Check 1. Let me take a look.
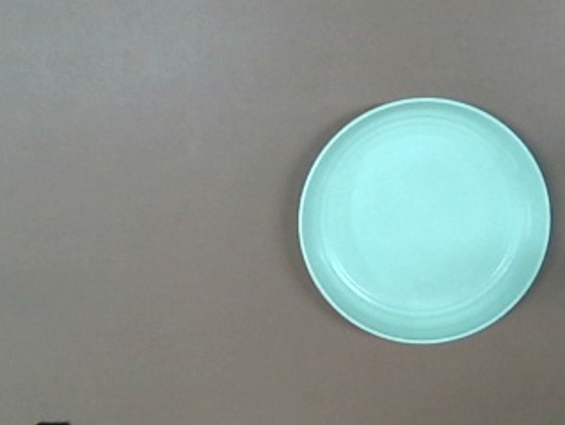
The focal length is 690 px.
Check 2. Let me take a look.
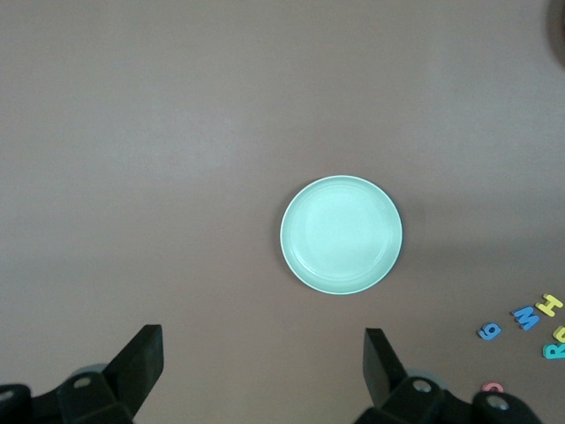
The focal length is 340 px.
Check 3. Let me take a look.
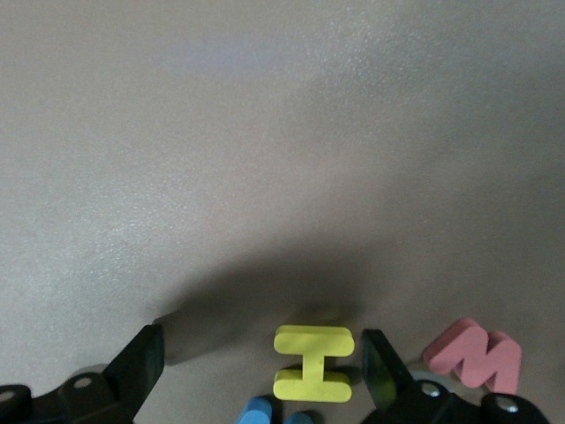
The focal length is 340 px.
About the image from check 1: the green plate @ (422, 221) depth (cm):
56
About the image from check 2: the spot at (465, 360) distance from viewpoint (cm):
61
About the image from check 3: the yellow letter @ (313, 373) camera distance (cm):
14
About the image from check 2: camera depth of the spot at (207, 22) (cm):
55
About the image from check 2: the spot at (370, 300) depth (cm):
60
